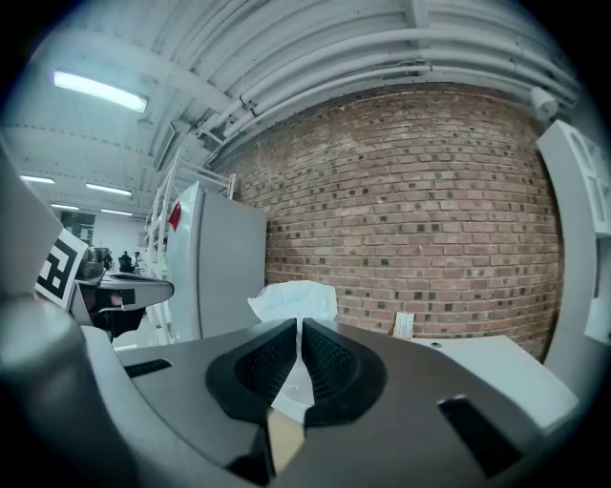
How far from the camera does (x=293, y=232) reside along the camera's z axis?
101.3cm

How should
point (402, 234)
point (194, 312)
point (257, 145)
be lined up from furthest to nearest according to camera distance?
1. point (257, 145)
2. point (402, 234)
3. point (194, 312)

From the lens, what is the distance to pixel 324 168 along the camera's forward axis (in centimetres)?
92.7

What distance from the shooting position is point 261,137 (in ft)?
4.270

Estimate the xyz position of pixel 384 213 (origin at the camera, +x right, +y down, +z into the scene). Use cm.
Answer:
(45.1, -19.1, 73.1)

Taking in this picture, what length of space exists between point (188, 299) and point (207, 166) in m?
2.034

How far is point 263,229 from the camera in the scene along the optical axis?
102.8 cm

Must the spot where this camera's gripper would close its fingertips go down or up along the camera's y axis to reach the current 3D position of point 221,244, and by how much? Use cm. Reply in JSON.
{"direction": "up", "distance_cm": 6.9}

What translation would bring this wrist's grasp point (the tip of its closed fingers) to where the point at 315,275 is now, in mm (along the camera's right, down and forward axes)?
(86, 130, 802)

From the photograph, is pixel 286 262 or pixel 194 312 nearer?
pixel 194 312

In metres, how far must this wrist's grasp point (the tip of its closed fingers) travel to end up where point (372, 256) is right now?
0.752

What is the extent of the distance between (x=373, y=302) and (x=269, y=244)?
0.828 metres

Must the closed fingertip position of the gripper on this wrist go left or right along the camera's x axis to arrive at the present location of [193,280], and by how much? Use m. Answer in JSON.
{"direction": "left", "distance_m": 0.519}

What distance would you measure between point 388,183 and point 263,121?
4.630ft

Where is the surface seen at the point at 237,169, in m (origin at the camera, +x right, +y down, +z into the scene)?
(-0.750, -0.893, 1.449)

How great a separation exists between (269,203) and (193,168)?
768 mm

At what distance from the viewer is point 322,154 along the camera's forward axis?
939 mm

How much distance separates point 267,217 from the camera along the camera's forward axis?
114.7 cm

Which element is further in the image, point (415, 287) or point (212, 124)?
point (212, 124)

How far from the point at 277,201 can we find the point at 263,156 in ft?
1.829

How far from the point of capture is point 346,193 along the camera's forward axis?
2.772 ft

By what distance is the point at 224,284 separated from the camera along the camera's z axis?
0.744 metres

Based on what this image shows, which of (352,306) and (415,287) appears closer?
(415,287)

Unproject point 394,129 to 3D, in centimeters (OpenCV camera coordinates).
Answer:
(59.7, -77.2, 69.2)

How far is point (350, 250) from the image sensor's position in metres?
0.813

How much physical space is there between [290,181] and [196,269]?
0.874 metres

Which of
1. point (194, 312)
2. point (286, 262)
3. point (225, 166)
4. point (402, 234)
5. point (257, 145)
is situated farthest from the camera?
point (225, 166)
